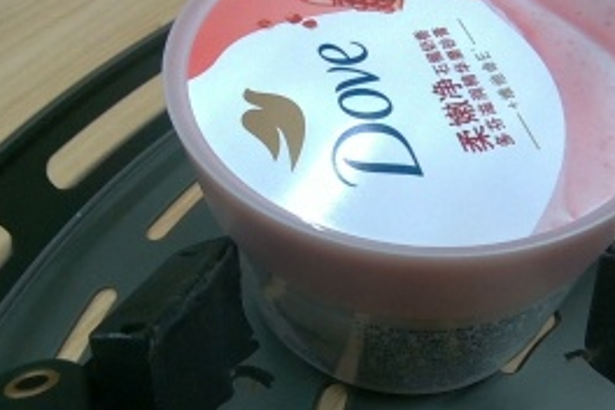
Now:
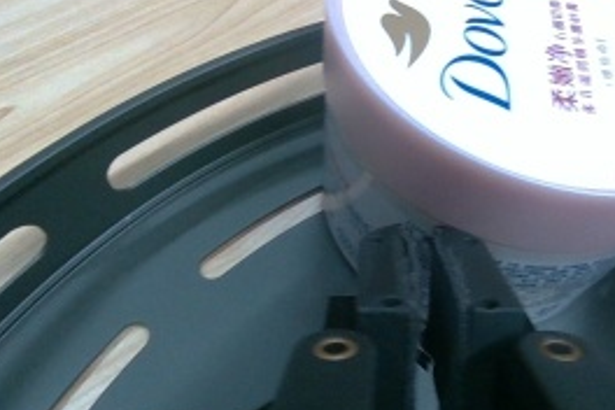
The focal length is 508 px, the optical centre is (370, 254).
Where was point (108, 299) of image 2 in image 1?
[73, 278]
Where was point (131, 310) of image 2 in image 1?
[94, 282]
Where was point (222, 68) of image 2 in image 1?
[116, 68]
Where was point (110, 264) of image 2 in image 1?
[70, 252]
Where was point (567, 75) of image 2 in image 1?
moved
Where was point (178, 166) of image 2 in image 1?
[109, 164]
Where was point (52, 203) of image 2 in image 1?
[5, 202]
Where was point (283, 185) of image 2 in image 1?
hidden
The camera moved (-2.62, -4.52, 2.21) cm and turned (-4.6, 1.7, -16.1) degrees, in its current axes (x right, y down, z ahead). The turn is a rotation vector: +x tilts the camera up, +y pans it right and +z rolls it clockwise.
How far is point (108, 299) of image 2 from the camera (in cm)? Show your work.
Match in image 1: (73, 278)
Lens distortion: small
Corrected for the turn = (73, 278) rotated by (4.6, -1.7, 16.1) degrees = (62, 150)
Disparity in y = 150 - 299 = -149 px
Pixels from centre = 150 - 254 = -104 px
Depth = (focal length * move down - pixels from centre * move ahead) / disparity = (508 * (-4.52) - (-104) * 2.21) / (-149) = (-2296.16 - (-229.84)) / (-149) = -2066.32 / (-149) = 13.9 cm
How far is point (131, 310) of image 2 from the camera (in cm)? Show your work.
Match in image 1: (94, 282)
Lens distortion: small
Corrected for the turn = (94, 282) rotated by (4.6, -1.7, 16.1) degrees = (82, 160)
Disparity in y = 160 - 310 = -150 px
Pixels from centre = 160 - 254 = -94 px
Depth = (focal length * move down - pixels from centre * move ahead) / disparity = (508 * (-4.52) - (-94) * 2.21) / (-150) = (-2296.16 - (-207.74)) / (-150) = -2088.42 / (-150) = 13.9 cm
